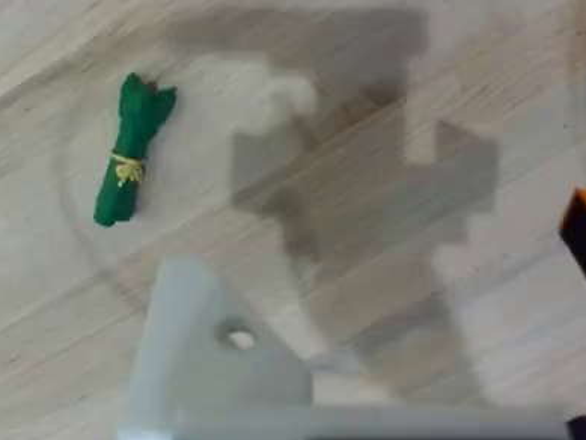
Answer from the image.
(1) Say the depth of the spot at (137,293). Reply in plain English.
Solution: Roughly 405 millimetres.
(2) Guess how far the spot at (107,68) is from the lens. Reply in plain English.
Solution: I'd say 389 millimetres.
(3) How far is the spot at (332,268) from where the picture was taken? Reply in plain English.
Solution: 402 millimetres, roughly.
(4) please estimate depth for the spot at (20,125)
Reply in plain English.
Solution: Looks like 394 millimetres.
(5) camera to the spot at (241,202) distance pls
Reply in plain English.
Solution: It's about 398 millimetres away.
